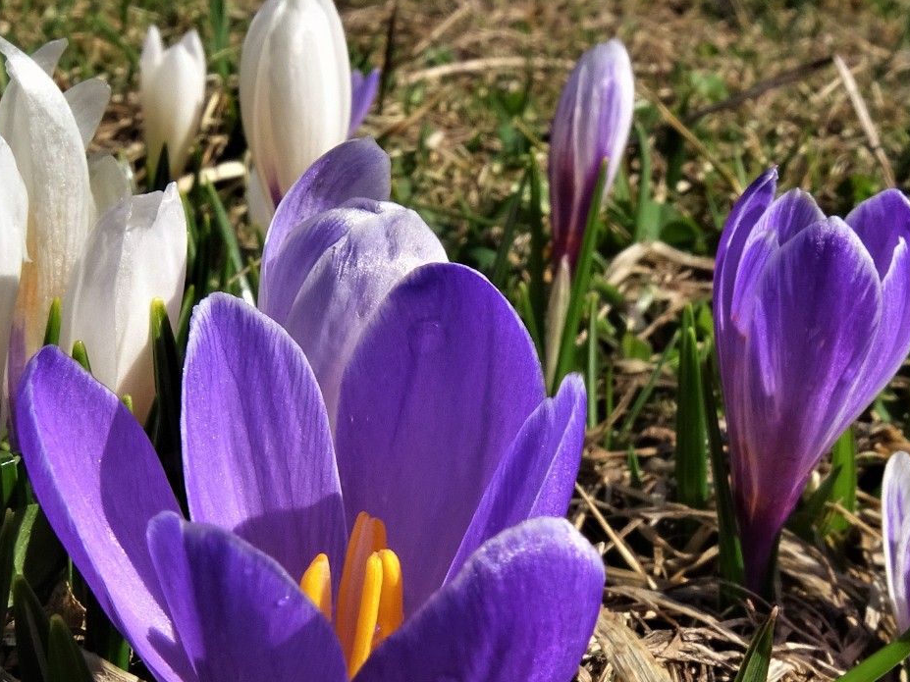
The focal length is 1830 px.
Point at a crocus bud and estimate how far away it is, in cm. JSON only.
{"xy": [46, 181], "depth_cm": 18.1}
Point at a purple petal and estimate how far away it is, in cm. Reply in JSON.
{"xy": [104, 504], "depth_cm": 14.8}
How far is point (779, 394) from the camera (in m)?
0.188
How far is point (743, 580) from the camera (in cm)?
21.7
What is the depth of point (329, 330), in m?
0.163
